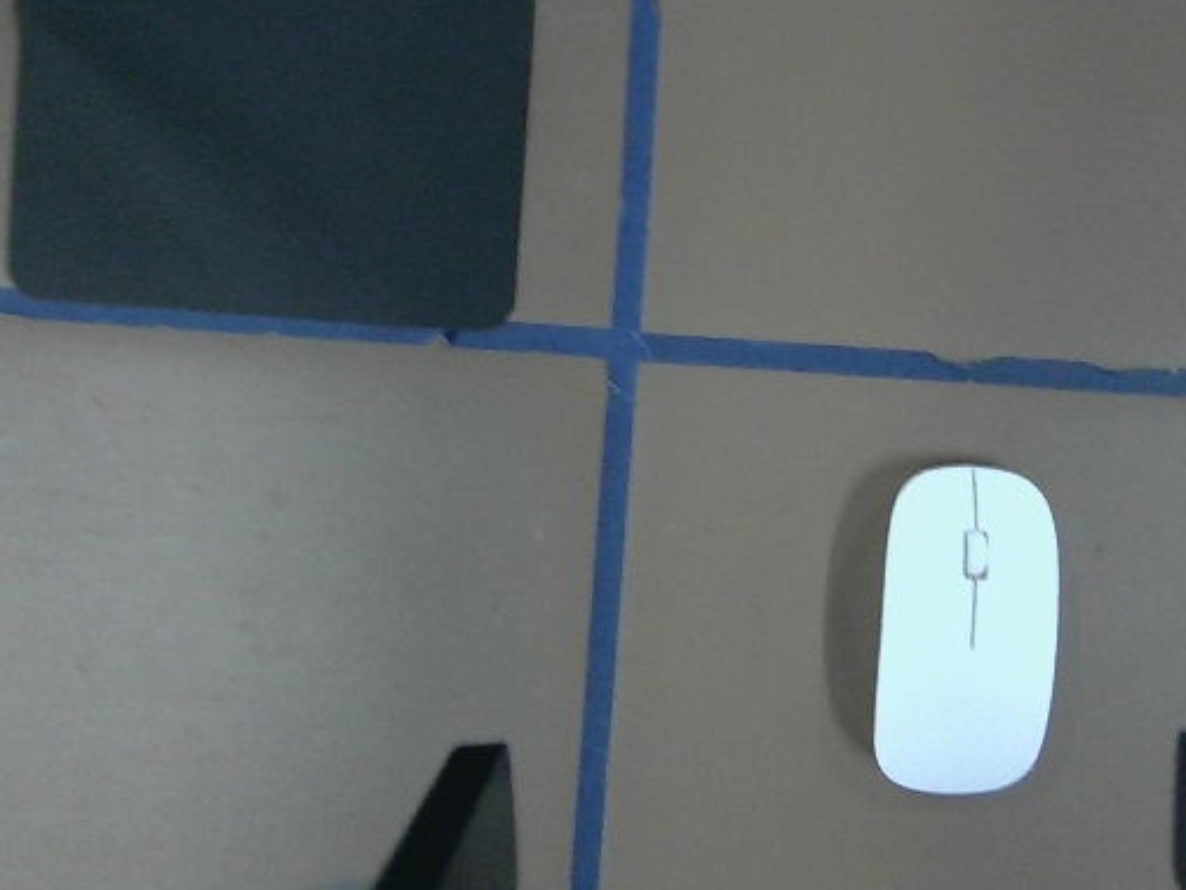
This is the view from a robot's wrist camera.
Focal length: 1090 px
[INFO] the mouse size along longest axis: 107 mm
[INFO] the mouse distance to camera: 347 mm
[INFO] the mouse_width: 56 mm
